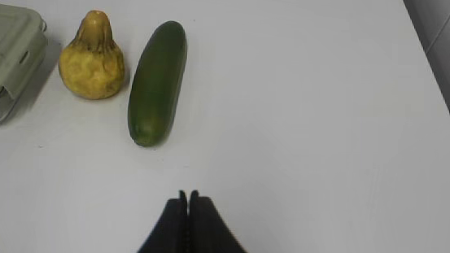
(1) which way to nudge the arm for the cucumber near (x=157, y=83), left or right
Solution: left
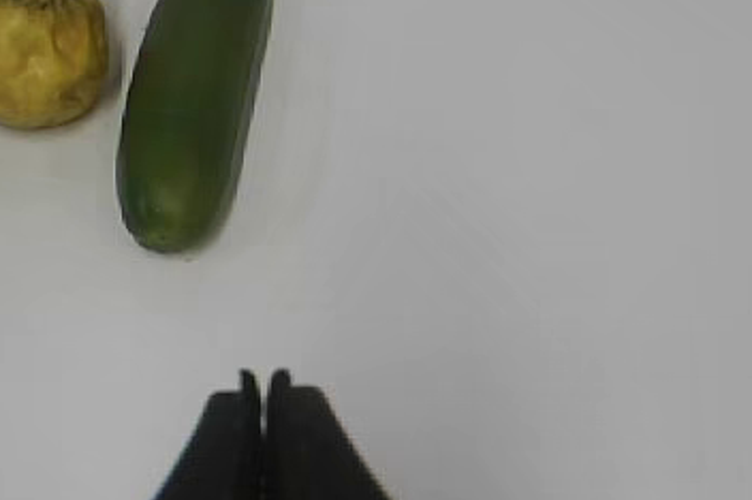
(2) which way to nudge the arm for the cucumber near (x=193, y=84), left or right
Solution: left
